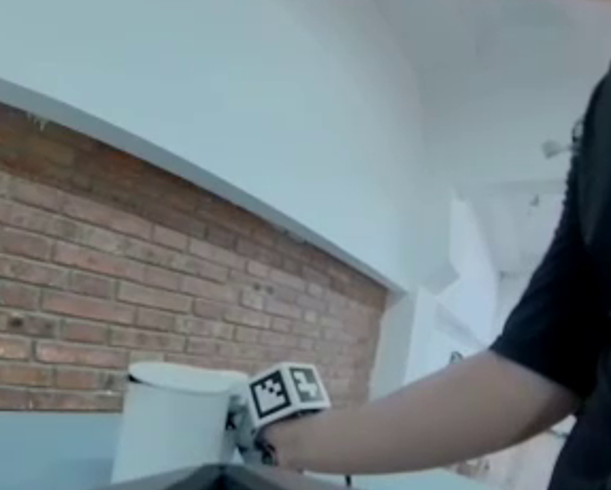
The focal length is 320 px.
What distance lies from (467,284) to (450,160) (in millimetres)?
1964

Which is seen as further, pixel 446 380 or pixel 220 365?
pixel 220 365

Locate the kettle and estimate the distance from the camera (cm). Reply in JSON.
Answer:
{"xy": [175, 416], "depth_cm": 29.6}

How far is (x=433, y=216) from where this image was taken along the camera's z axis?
201.7 cm

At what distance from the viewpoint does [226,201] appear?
100.1cm

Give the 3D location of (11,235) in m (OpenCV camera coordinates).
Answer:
(-0.599, -0.048, 0.489)

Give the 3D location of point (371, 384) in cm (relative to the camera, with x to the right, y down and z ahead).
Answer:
(42.3, 80.7, 183.6)

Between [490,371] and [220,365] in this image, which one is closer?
[490,371]

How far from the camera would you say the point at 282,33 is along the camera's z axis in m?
1.100

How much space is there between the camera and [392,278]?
5.642ft

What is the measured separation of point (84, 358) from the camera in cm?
58.9

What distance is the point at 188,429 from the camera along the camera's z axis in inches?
11.85

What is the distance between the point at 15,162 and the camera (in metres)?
0.506

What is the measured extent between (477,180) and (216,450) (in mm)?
2112

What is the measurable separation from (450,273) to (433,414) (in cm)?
190.3

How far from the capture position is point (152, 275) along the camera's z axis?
765mm

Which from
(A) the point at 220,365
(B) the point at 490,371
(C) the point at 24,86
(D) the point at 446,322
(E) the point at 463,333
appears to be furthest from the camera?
(E) the point at 463,333

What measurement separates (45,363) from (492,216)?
475.8 cm
